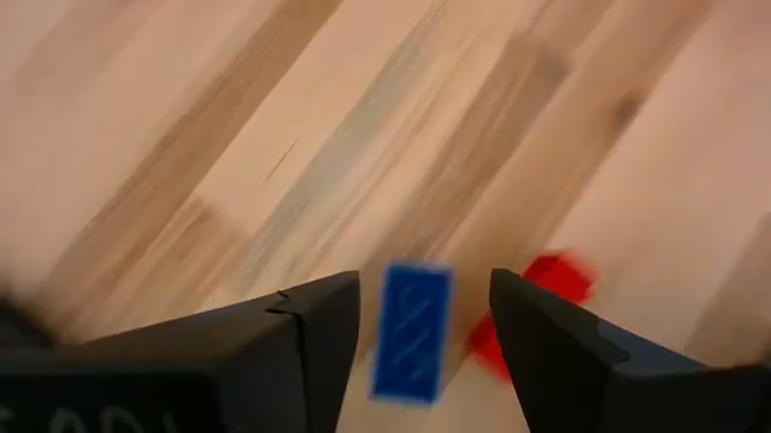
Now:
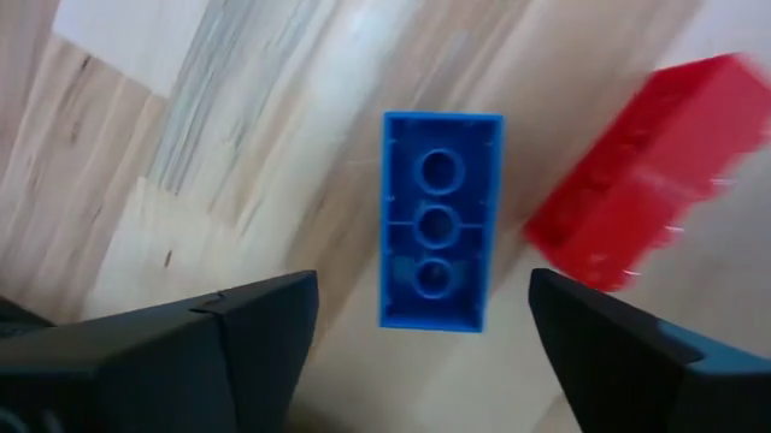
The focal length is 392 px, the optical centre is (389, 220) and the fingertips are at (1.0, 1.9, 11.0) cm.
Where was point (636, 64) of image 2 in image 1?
[531, 246]
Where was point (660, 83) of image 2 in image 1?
[537, 265]
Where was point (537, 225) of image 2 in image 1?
[474, 338]
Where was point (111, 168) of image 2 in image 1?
[201, 278]
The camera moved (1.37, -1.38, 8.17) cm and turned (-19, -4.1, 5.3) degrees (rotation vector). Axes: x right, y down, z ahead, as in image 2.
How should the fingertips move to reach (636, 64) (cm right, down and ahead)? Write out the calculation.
Match in image 1: (531, 246)
Lens distortion: small
Without the rotation = (531, 246) rotated by (19, 4.1, -5.3) degrees = (566, 96)
Parallax in x = 566 − 636 = -70 px
Pixels from centre = 566 − 389 = 177 px
Depth = (focal length × move right − pixels from centre × move ahead) / parallax = (392 × 1.37 − 177 × 8.17) / (-70) = (537.04 − 1446.09) / (-70) = -909.05 / (-70) = 13.0 cm
Right of the camera ≈ 8.3 cm
Down from the camera ≈ -5.3 cm
Offset = (right, down, depth) − fingertips = (8.3, -5.3, 13.0) − (1.0, 1.9, 11.0) = (7.3, -7.2, 2.0) cm
Would the fingertips close on that exact spot? no
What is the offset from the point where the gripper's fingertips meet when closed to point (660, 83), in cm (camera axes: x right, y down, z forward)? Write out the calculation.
Match in image 1: (537, 265)
Lens distortion: small
Without the rotation = (537, 265) rotated by (19, 4.1, -5.3) degrees = (572, 117)
Parallax in x = 572 − 660 = -88 px
Pixels from centre = 572 − 389 = 183 px
Depth = (focal length × move right − pixels from centre × move ahead) / parallax = (392 × 1.37 − 183 × 8.17) / (-88) = (537.04 − 1495.11) / (-88) = -958.07 / (-88) = 10.9 cm
Right of the camera ≈ 7.7 cm
Down from the camera ≈ -3.9 cm
Offset = (right, down, depth) − fingertips = (7.7, -3.9, 10.9) − (1.0, 1.9, 11.0) = (6.7, -5.8, -0.1) cm
Would the fingertips close on that exact spot? no
